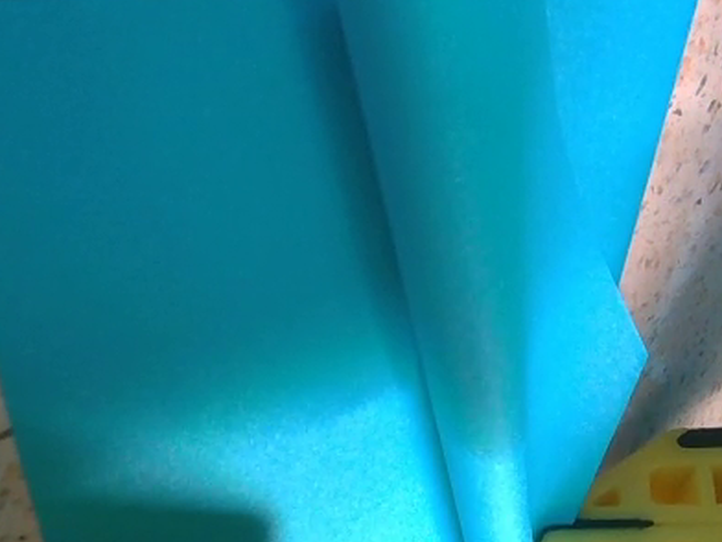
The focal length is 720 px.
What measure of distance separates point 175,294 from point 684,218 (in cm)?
10.8

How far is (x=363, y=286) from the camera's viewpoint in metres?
0.08

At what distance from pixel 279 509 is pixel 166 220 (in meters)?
0.04

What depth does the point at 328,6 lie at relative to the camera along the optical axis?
0.07 metres

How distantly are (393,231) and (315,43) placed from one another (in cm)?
2.2

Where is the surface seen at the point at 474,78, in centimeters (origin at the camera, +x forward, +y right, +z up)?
(6.9, 1.1, 1.8)

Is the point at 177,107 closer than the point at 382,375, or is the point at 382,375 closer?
the point at 177,107

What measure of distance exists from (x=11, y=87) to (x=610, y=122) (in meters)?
0.08

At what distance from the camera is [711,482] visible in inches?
5.64

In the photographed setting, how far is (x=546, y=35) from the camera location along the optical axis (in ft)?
0.25

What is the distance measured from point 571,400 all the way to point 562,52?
2.46 inches

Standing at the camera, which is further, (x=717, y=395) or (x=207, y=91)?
(x=717, y=395)

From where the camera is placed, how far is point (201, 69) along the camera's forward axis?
0.06 meters

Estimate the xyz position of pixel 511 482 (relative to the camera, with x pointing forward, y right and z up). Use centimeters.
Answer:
(10.4, 2.2, -3.2)

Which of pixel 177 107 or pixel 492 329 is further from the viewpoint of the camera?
pixel 492 329

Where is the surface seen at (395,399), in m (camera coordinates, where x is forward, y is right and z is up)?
(0.094, 0.005, -0.017)

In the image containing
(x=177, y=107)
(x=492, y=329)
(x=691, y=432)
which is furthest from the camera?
(x=691, y=432)

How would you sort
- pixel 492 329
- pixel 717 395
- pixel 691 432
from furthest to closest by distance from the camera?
pixel 717 395
pixel 691 432
pixel 492 329

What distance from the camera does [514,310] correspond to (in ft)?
0.30

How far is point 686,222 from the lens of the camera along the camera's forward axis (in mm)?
140

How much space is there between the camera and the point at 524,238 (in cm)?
8.9

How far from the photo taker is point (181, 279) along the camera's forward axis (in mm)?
68
